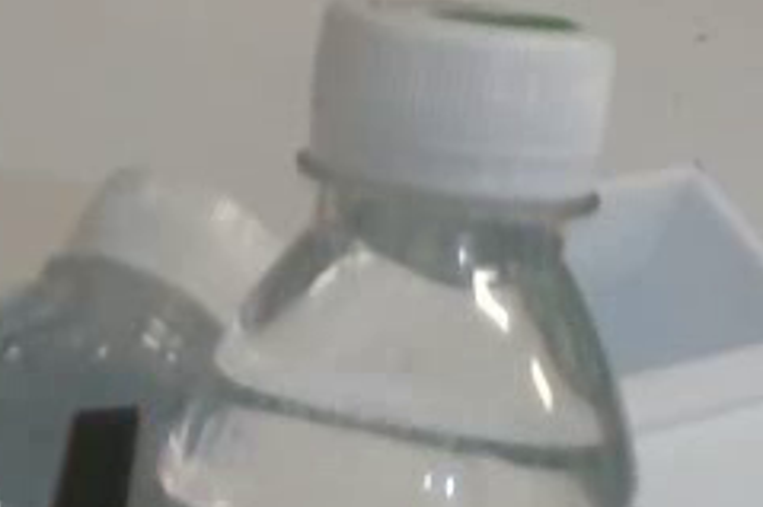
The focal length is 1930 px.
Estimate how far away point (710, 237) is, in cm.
34.5
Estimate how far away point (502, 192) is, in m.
0.198
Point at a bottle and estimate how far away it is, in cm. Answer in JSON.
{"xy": [394, 470], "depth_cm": 20.2}
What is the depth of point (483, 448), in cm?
20.2
